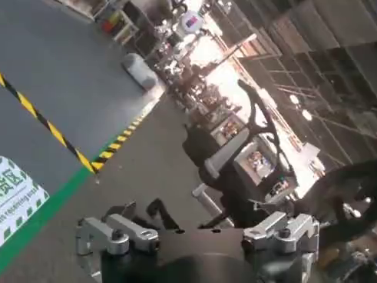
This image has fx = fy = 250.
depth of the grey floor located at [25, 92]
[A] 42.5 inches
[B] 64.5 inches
[A] 42.5 inches
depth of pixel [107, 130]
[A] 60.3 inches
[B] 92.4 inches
[A] 60.3 inches
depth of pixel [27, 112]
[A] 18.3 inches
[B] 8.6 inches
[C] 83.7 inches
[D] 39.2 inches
[D] 39.2 inches
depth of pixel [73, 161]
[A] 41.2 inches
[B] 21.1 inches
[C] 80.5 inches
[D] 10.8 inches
[A] 41.2 inches
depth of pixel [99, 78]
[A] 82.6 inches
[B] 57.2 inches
[A] 82.6 inches
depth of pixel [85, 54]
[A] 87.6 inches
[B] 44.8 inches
[A] 87.6 inches
